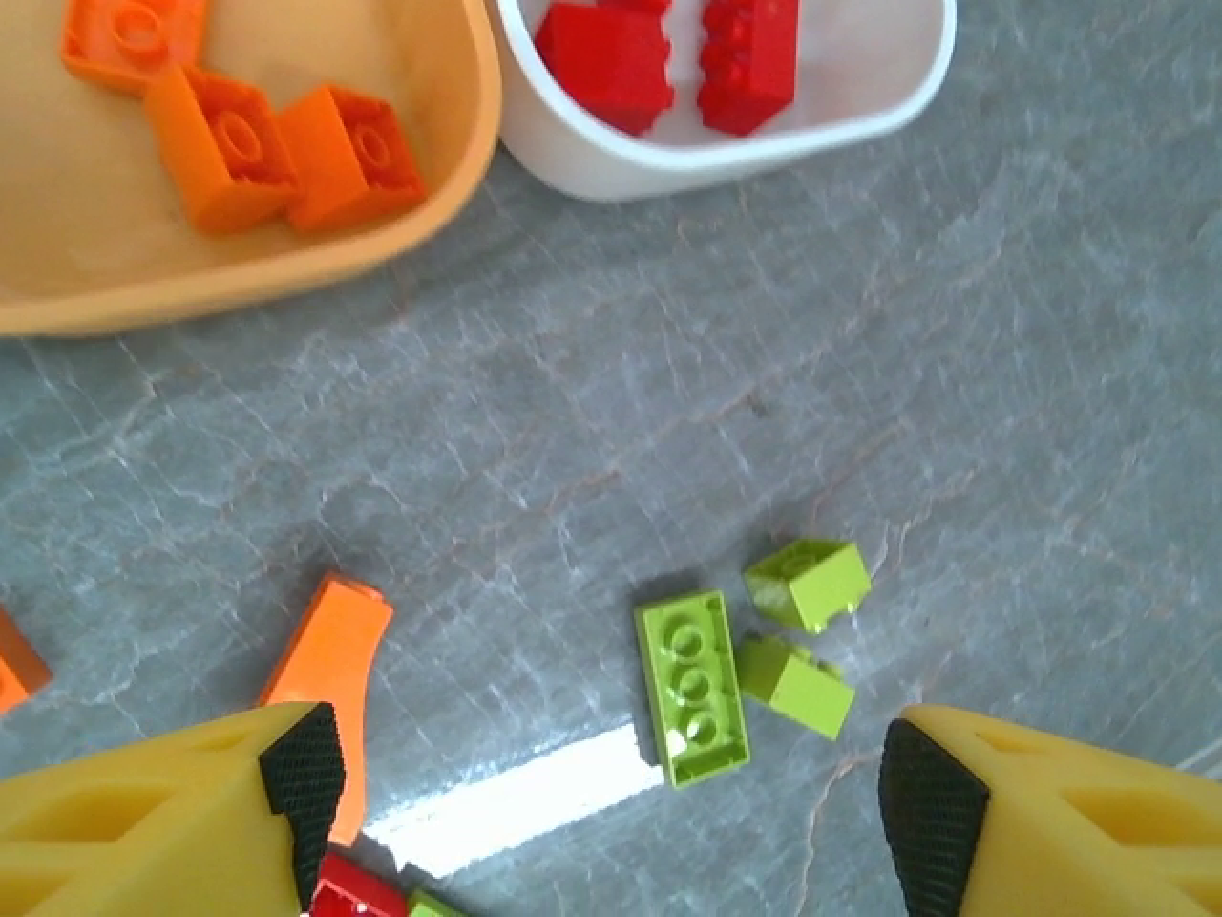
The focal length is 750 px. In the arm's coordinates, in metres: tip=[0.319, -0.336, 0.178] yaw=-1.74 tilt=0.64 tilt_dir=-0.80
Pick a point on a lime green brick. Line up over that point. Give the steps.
Lime green brick: pixel (680, 631)
Going straight down, the gripper lands at: (412, 594)
Offset right in the image ≈ 0.091 m
Offset up in the image ≈ -0.017 m
Image right, in the arm's axes = (cos(yaw), sin(yaw)) = (cos(-1.74), sin(-1.74)) = (-0.168, -0.986)
Image up, in the arm's axes = (-sin(yaw), cos(yaw)) = (0.986, -0.168)
Move = offset right × image right + offset up × image up = 0.091 × (-0.168, -0.986) + (-0.017) × (0.986, -0.168) = (-0.032, -0.087) m
New position = tip + move = (0.319, -0.336) + (-0.032, -0.087) = (0.287, -0.423) m
Length of the move = √((-0.032)² + (-0.087)²) = 0.093 m
Lined up to begin with (within 0.02 m)? 0.093 ≥ 0.02, so no
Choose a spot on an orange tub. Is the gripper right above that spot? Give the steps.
Orange tub: pixel (100, 247)
Going straight down, the gripper lands at: (412, 594)
Offset right in the image ≈ -0.088 m
Offset up in the image ≈ 0.104 m
Image right, in the arm's axes = (cos(yaw), sin(yaw)) = (cos(-1.74), sin(-1.74)) = (-0.168, -0.986)
Image up, in the arm's axes = (-sin(yaw), cos(yaw)) = (0.986, -0.168)
Move = offset right × image right + offset up × image up = -0.088 × (-0.168, -0.986) + 0.104 × (0.986, -0.168) = (0.117, 0.069) m
New position = tip + move = (0.319, -0.336) + (0.117, 0.069) = (0.436, -0.267) m
Length of the move = √(0.117² + 0.069²) = 0.136 m
Lined up (within 0.02 m)? 0.136 ≥ 0.02, so no
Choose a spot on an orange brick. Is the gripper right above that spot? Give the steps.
Orange brick: pixel (226, 161)
Going straight down, the gripper lands at: (412, 594)
Offset right in the image ≈ -0.054 m
Offset up in the image ≈ 0.120 m
Image right, in the arm's axes = (cos(yaw), sin(yaw)) = (cos(-1.74), sin(-1.74)) = (-0.168, -0.986)
Image up, in the arm's axes = (-sin(yaw), cos(yaw)) = (0.986, -0.168)
Move = offset right × image right + offset up × image up = -0.054 × (-0.168, -0.986) + 0.120 × (0.986, -0.168) = (0.127, 0.033) m
New position = tip + move = (0.319, -0.336) + (0.127, 0.033) = (0.446, -0.303) m
Length of the move = √(0.127² + 0.033²) = 0.131 m
Lined up (within 0.02 m)? 0.131 ≥ 0.02, so no
